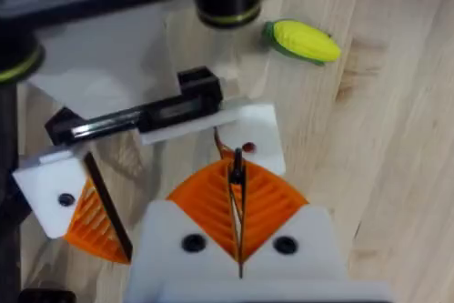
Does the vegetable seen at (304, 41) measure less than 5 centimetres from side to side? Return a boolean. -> true
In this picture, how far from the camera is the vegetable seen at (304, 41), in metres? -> 0.346
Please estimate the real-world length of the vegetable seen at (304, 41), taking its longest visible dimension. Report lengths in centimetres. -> 8.8
